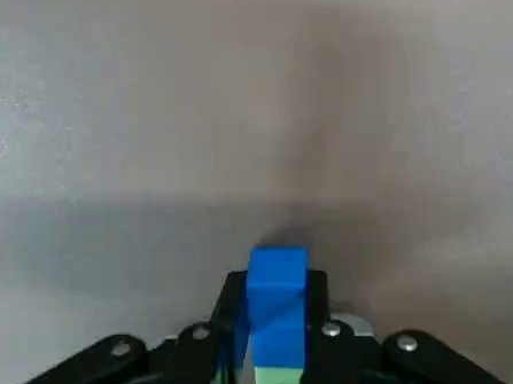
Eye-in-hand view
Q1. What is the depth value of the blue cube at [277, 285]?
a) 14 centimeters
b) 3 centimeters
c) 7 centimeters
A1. a

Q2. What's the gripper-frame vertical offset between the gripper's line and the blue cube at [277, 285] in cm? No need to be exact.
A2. Up by 1 centimeter.

